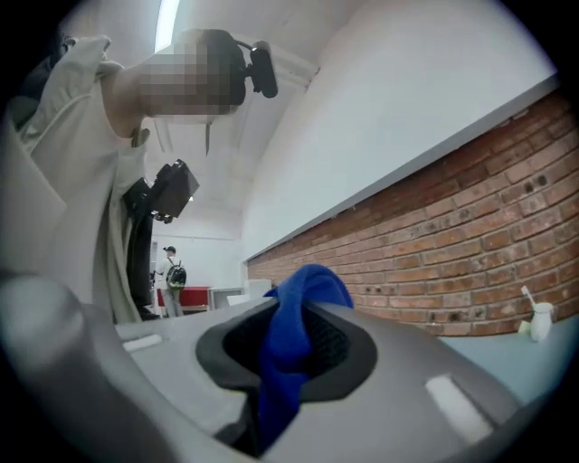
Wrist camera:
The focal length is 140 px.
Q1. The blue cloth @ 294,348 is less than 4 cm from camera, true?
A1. no

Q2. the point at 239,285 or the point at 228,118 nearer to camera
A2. point at 228,118

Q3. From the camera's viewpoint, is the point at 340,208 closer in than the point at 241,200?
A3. yes

